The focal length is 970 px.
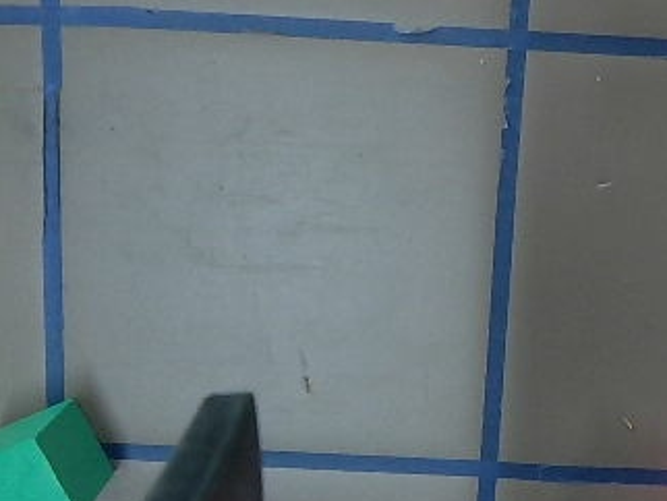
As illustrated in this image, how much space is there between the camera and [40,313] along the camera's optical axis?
1.806 ft

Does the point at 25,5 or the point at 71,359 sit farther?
the point at 71,359

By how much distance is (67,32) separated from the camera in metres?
0.510

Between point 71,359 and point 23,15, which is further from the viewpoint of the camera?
point 71,359

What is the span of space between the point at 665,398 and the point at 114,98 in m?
0.332

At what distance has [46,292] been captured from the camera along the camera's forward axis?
0.547 meters

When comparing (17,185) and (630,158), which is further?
(17,185)

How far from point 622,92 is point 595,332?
0.130 m

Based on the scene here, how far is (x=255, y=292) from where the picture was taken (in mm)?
532

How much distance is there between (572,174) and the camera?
1.615 feet

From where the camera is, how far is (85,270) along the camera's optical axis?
0.541 metres

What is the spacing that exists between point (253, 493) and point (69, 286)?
418mm

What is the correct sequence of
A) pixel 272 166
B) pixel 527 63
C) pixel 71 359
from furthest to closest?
pixel 71 359, pixel 272 166, pixel 527 63

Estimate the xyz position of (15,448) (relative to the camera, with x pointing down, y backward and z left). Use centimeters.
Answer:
(9.7, -51.6, 15.5)

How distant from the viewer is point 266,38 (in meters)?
0.496

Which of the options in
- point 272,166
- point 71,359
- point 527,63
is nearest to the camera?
point 527,63

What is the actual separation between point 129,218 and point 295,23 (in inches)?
5.33

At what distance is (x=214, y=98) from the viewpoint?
1.667ft

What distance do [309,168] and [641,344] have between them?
7.89 inches

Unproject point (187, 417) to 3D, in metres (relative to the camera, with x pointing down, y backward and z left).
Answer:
(0.090, -0.555, 0.078)

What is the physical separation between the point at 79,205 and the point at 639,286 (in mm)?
298

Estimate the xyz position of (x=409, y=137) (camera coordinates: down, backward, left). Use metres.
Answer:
(-0.058, -0.499, -0.039)

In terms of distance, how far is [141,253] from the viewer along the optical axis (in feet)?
1.753
